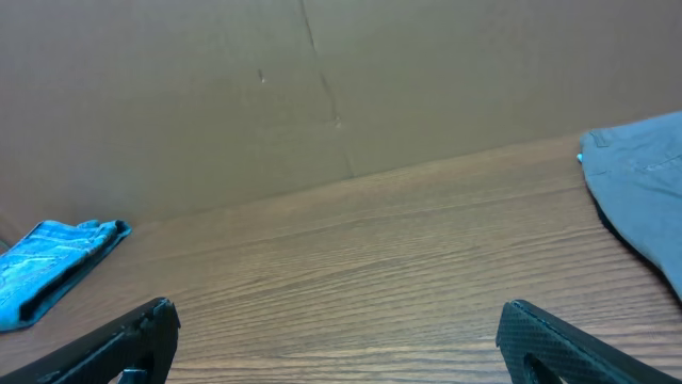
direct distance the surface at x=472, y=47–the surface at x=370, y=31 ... 158 mm
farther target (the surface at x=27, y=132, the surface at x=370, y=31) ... the surface at x=27, y=132
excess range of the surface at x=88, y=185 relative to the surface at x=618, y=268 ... 429 mm
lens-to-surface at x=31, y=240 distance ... 696 mm
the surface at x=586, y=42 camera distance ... 504 mm
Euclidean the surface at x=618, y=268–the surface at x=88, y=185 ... 893 mm
